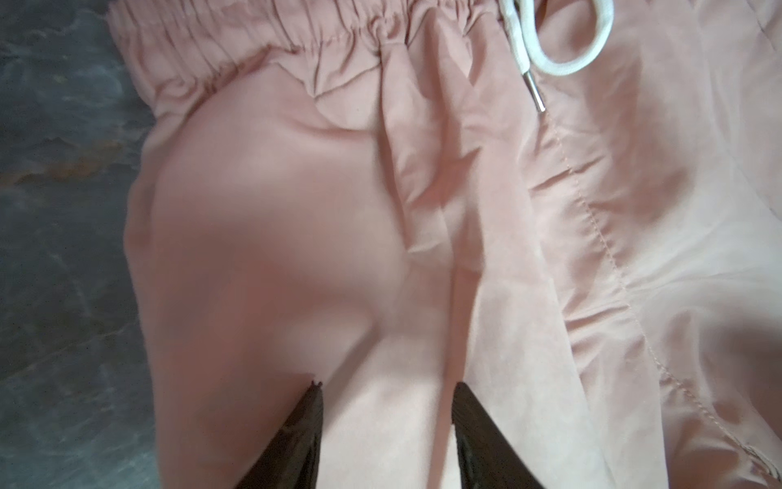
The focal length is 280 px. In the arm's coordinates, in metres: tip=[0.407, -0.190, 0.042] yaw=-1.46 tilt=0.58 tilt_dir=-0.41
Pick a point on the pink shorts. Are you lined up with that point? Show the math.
Pink shorts: at (389, 236)
Going straight down, the gripper lands at: (380, 393)
Offset right in the picture ≈ 0.005 m
Offset up in the picture ≈ 0.054 m
Picture right, in the arm's axes = (cos(yaw), sin(yaw)) = (cos(-1.46), sin(-1.46)) = (0.111, -0.994)
Picture up, in the arm's axes = (-sin(yaw), cos(yaw)) = (0.994, 0.111)
Move = offset right × picture right + offset up × picture up = 0.005 × (0.111, -0.994) + 0.054 × (0.994, 0.111) = (0.054, 0.001) m
New position = tip + move = (0.407, -0.190) + (0.054, 0.001) = (0.461, -0.189) m
Length of the move = √(0.054² + 0.001²) = 0.054 m
Lined up (within 0.02 m)? 0.054 ≥ 0.02, so no
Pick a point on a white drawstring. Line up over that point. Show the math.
White drawstring: at (522, 33)
Going straight down, the gripper lands at: (380, 393)
Offset right in the picture ≈ 0.062 m
Offset up in the picture ≈ 0.135 m
Picture right, in the arm's axes = (cos(yaw), sin(yaw)) = (cos(-1.46), sin(-1.46)) = (0.111, -0.994)
Picture up, in the arm's axes = (-sin(yaw), cos(yaw)) = (0.994, 0.111)
Move = offset right × picture right + offset up × picture up = 0.062 × (0.111, -0.994) + 0.135 × (0.994, 0.111) = (0.141, -0.047) m
New position = tip + move = (0.407, -0.190) + (0.141, -0.047) = (0.548, -0.237) m
Length of the move = √(0.141² + (-0.047)²) = 0.149 m
Lined up already (within 0.02 m)? 0.149 ≥ 0.02, so no
